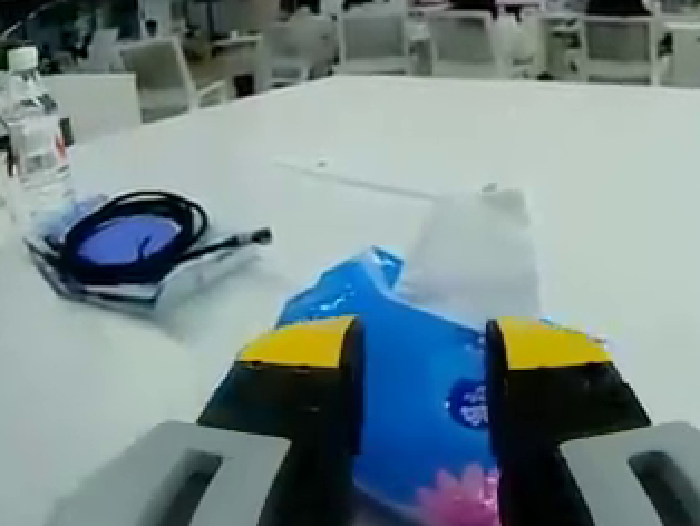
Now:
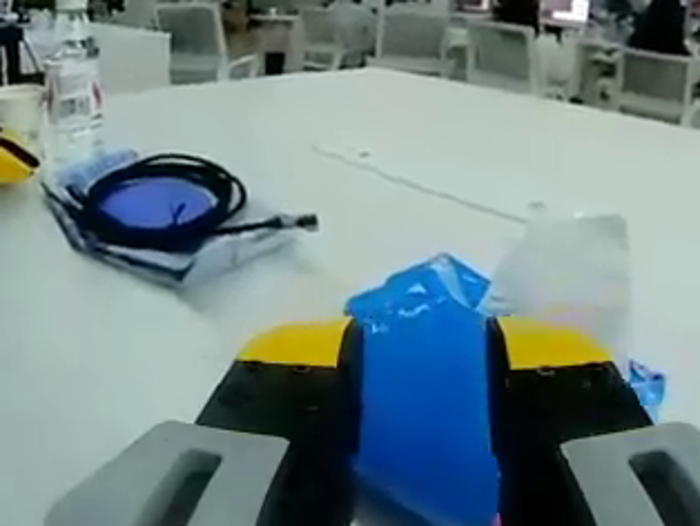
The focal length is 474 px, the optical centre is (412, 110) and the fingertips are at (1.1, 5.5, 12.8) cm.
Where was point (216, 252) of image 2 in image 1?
[181, 277]
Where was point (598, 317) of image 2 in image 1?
[509, 290]
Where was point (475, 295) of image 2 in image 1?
[391, 282]
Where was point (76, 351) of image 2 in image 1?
[66, 384]
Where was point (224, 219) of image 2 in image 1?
[188, 245]
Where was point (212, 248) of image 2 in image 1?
[177, 273]
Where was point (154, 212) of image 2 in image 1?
[124, 249]
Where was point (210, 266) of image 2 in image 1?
[178, 290]
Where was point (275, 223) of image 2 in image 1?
[232, 242]
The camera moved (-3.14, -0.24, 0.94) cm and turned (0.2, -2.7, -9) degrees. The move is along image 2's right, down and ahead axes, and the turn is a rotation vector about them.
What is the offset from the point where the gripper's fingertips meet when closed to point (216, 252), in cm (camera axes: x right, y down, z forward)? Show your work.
Same point in image 1: (181, 277)
Lens distortion: too large to triangulate
Depth by eye ~ 26.7 cm
Right of the camera ~ -12.2 cm
Down from the camera ~ 8.9 cm
Offset = (right, down, depth) - fingertips = (-12.2, 8.9, 26.7) - (1.1, 5.5, 12.8) = (-13.3, 3.4, 13.9) cm
Between the fingers? no
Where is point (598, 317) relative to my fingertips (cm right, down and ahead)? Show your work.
Same point in image 1: (509, 290)
Lens distortion: too large to triangulate
Depth by eye ~ 13.3 cm
Right of the camera ~ 5.9 cm
Down from the camera ~ 6.6 cm
Offset = (right, down, depth) - fingertips = (5.9, 6.6, 13.3) - (1.1, 5.5, 12.8) = (4.8, 1.1, 0.5) cm
Between the fingers? maybe
